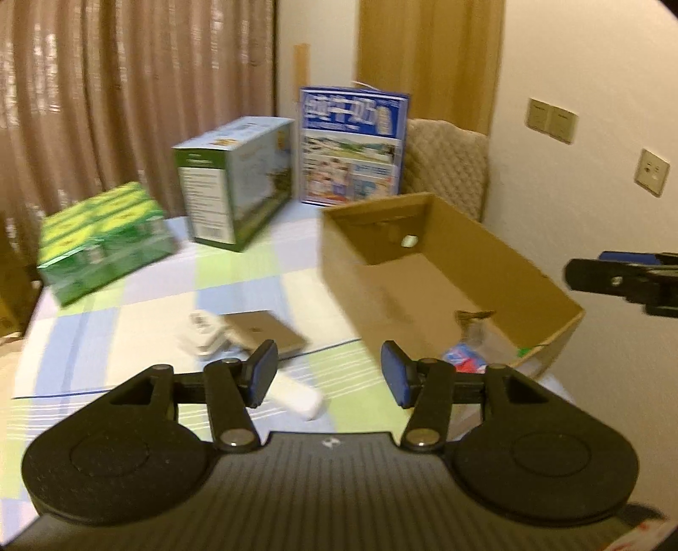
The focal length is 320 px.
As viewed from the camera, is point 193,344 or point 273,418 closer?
point 273,418

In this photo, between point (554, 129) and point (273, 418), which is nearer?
point (273, 418)

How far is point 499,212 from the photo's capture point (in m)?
0.944

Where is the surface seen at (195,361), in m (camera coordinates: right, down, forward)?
(-0.183, 0.124, 0.389)

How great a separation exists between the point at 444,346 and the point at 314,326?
190 mm

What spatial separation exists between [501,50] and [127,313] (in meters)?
1.191

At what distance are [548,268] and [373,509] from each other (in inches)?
39.42

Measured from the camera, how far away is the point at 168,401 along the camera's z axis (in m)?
0.071

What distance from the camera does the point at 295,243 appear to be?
0.617 metres

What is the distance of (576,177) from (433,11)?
0.581m

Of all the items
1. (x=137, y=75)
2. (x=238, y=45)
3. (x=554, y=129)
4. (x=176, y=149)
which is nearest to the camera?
(x=176, y=149)

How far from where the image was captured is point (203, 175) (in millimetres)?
503

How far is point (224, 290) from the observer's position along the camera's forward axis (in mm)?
504

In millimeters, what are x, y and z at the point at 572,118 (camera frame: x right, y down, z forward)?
(646, -407, 587)

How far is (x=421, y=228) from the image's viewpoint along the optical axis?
0.566 meters

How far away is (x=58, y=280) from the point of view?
15.83 inches

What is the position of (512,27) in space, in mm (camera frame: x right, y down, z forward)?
(556, -743, 630)

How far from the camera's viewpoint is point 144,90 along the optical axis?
108.1cm

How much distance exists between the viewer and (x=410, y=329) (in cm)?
28.2

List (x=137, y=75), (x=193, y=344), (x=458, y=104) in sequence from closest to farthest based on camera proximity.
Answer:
(x=193, y=344) < (x=458, y=104) < (x=137, y=75)

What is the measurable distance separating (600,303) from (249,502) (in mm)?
952

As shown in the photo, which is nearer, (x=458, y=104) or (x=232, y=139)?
(x=232, y=139)

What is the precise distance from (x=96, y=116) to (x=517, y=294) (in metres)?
1.557
